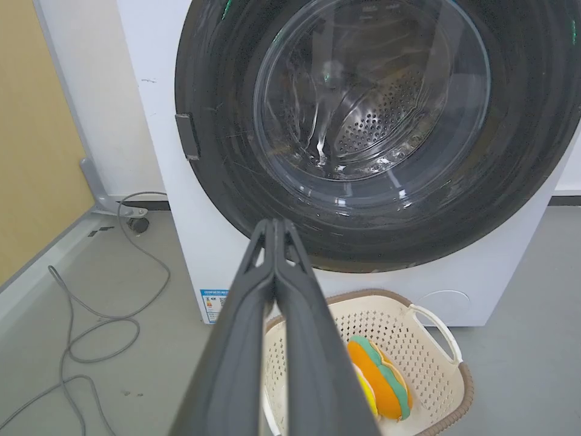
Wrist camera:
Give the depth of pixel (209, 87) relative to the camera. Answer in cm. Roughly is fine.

About 36 centimeters

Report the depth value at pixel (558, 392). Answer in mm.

About 547 millimeters

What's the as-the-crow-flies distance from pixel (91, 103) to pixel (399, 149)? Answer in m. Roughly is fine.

About 0.99 meters

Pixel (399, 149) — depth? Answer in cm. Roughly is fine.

About 46 centimeters

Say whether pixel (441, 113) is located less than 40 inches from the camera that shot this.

Yes

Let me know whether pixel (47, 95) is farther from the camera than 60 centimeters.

Yes

